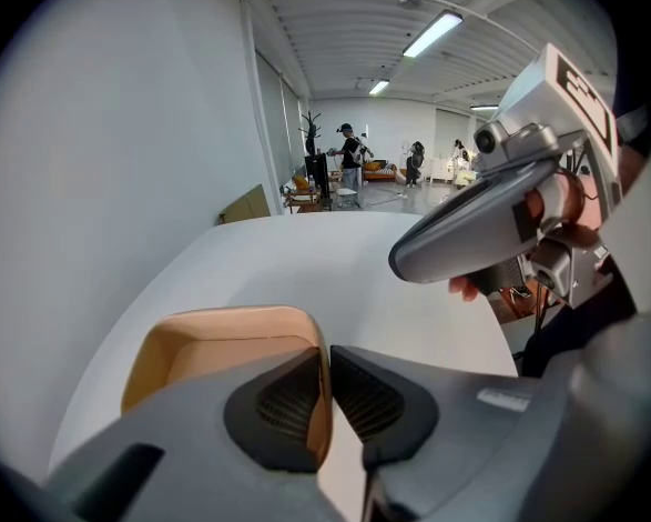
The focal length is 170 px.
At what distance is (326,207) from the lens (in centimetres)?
276.8

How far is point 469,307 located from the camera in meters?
0.15

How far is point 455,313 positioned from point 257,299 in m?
0.23

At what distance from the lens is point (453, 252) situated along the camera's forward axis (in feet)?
0.24

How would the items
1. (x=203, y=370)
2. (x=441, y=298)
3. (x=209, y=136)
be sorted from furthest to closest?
1. (x=209, y=136)
2. (x=441, y=298)
3. (x=203, y=370)

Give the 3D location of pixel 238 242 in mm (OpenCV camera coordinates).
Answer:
(-182, -40, 327)

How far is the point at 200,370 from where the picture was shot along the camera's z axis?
0.12 metres

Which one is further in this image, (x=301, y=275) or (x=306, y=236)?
(x=306, y=236)

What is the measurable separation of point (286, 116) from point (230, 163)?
2543 mm

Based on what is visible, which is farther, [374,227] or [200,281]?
[374,227]

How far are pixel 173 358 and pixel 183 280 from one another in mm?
178

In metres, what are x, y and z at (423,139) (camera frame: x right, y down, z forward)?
(2.760, -3.429, 3.810)

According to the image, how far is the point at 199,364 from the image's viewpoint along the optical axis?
118 millimetres

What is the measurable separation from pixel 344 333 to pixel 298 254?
5.96 inches

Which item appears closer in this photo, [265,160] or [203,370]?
[203,370]

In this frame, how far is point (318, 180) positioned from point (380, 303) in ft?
9.28

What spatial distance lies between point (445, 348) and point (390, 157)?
5261 mm

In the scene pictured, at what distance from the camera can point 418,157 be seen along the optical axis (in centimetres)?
353.1

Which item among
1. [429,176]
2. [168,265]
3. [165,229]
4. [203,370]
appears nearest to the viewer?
[203,370]

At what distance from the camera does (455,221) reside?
0.07 meters

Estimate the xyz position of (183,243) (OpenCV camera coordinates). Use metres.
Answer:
(-0.482, -0.064, 0.463)

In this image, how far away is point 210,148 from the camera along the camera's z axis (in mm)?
580

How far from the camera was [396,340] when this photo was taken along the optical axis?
0.14 meters
